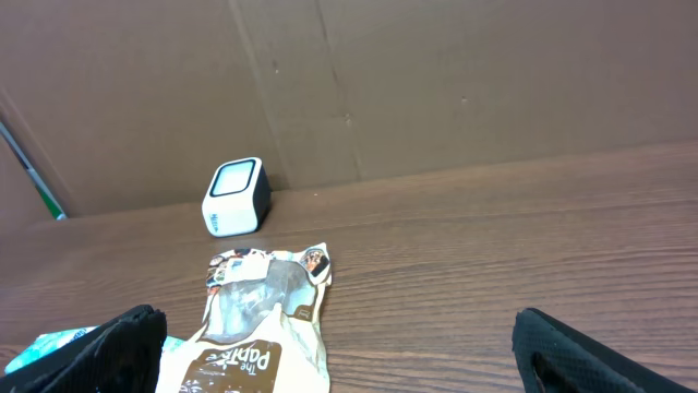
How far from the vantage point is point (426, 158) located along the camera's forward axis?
61.5 cm

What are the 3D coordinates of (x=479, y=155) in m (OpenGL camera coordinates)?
(0.223, 0.066, -0.591)

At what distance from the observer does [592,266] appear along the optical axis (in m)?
0.337

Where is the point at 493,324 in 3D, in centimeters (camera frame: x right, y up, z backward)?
(12.8, -11.2, -30.4)

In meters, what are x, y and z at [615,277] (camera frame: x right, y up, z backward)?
(0.245, -0.075, -0.318)

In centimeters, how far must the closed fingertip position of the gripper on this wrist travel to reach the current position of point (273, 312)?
25.1

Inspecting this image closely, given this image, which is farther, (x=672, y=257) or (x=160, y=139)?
(x=160, y=139)

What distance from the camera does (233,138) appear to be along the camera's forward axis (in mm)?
686

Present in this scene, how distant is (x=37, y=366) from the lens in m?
0.062

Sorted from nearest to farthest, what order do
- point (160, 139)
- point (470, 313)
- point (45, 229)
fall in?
point (470, 313) < point (160, 139) < point (45, 229)

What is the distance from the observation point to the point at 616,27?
46.7 cm

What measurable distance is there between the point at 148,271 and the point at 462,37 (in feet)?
1.921

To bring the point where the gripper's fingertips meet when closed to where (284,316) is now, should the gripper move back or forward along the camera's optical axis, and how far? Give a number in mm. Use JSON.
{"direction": "forward", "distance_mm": 234}

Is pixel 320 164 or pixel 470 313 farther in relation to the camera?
pixel 320 164

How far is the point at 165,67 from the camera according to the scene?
64.6 centimetres

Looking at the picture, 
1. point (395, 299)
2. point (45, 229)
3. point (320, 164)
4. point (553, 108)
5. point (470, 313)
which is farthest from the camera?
point (45, 229)

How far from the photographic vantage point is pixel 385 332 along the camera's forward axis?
326 millimetres

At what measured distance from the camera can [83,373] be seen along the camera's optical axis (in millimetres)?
66

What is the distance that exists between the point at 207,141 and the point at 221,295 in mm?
412

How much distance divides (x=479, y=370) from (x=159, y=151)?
0.725 metres

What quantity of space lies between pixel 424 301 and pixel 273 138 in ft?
1.435

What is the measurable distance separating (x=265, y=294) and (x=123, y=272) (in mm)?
322

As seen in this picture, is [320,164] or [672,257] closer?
[672,257]

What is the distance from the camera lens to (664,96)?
49.2 centimetres

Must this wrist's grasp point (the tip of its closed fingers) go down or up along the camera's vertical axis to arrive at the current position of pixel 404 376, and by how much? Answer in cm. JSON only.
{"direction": "down", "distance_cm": 11.0}

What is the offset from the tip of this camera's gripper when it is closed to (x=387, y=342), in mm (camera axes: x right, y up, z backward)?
(37, -97, -220)

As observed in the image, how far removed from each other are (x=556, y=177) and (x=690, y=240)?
180 millimetres
